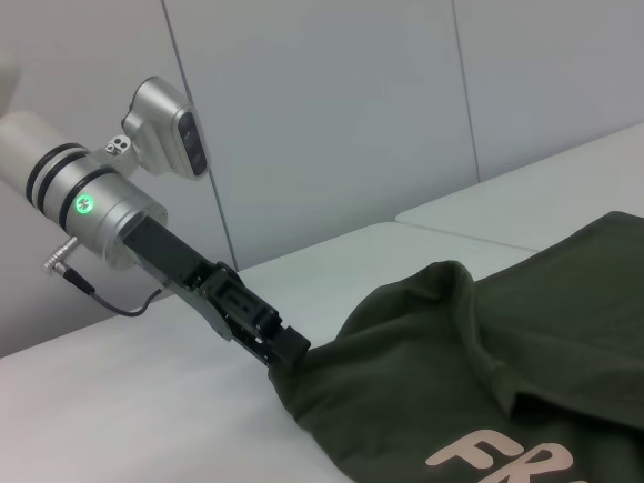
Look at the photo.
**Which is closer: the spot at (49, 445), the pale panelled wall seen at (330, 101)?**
the spot at (49, 445)

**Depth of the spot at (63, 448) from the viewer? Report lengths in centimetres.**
50.5 cm

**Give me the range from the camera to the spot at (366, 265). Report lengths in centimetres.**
75.2 cm

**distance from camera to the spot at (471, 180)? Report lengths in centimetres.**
101.0 cm

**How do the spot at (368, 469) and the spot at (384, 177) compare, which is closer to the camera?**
the spot at (368, 469)

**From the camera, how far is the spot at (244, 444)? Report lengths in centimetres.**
45.2 cm

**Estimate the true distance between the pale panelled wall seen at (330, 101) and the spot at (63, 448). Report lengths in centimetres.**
54.6 cm

